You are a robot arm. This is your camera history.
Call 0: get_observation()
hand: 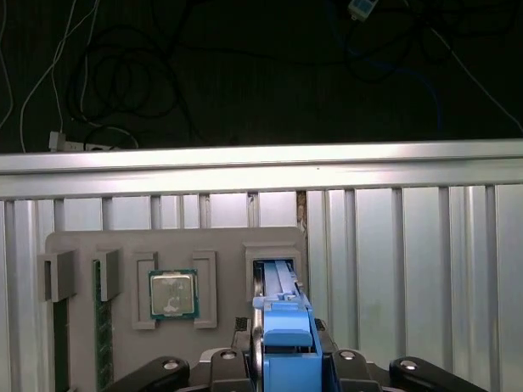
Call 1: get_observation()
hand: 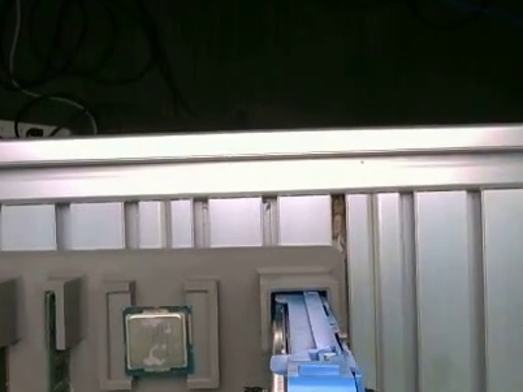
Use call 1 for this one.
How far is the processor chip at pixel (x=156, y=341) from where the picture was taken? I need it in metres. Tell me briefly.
I'd say 0.277m.

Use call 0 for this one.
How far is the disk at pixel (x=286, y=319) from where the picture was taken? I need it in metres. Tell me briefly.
Close to 0.132m.

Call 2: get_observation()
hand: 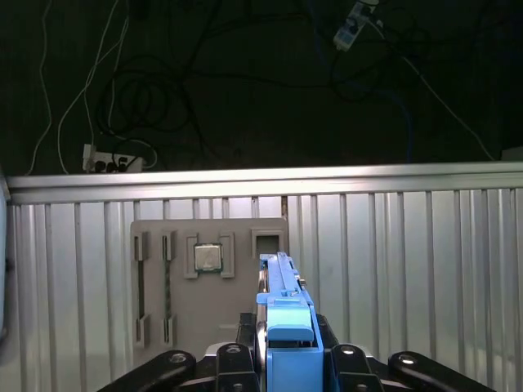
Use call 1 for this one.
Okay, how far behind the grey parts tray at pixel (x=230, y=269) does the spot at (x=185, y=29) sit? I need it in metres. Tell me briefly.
That's about 0.854m.

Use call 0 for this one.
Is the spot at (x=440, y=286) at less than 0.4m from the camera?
yes

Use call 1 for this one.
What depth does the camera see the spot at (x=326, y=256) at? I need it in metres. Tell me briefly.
Roughly 0.291m.

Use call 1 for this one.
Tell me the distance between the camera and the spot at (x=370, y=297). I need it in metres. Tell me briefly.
I'd estimate 0.297m.

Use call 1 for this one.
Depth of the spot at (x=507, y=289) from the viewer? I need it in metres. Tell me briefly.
Approximately 0.296m.

